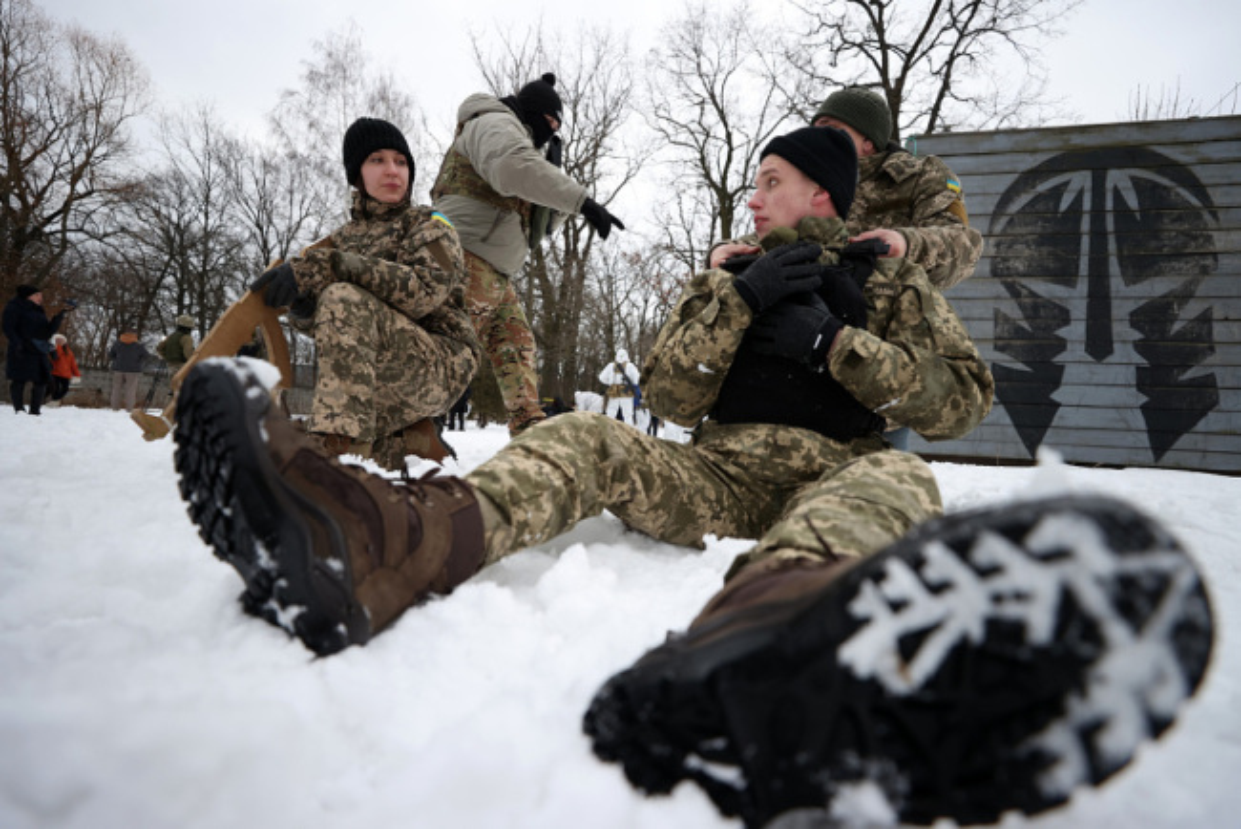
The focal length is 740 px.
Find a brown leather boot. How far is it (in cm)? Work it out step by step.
Position in the image: (314, 518)
Edges: (180, 426), (447, 591)
Apparent size = √((447 - 180)² + (591 - 426)²) = 314 px
Physical size ≈ 28.8 cm
Depth = focal length × physical size / apparent size = 740 × 28.8 / 314 = 67.9 cm
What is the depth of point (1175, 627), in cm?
48.6
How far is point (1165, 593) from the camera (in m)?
0.484
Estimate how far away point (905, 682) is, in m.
0.511
